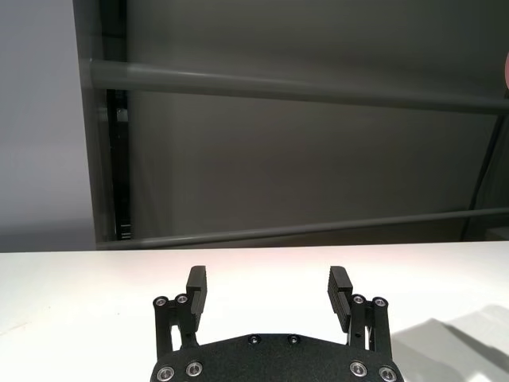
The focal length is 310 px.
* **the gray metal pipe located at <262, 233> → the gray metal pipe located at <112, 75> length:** 48.8 cm
